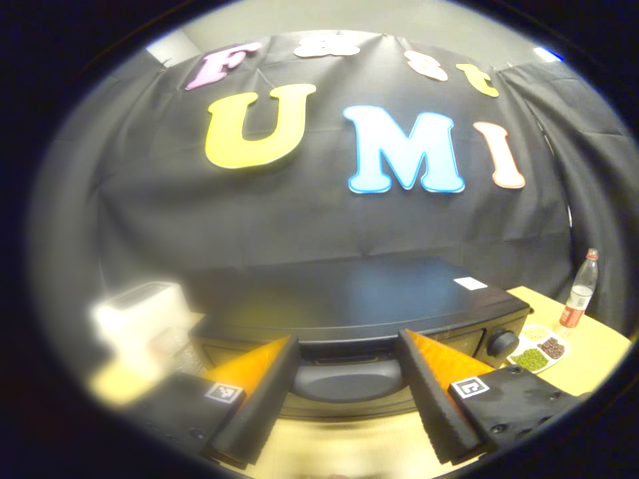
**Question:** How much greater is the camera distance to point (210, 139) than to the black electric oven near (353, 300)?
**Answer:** 29.0 cm.

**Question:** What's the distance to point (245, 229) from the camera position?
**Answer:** 53.8 cm.

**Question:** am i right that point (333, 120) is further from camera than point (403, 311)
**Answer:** Yes.

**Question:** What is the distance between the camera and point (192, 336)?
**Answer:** 15.8 cm.

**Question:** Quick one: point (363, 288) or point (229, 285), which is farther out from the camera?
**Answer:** Point (229, 285).

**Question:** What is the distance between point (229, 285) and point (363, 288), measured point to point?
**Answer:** 43.5 cm.

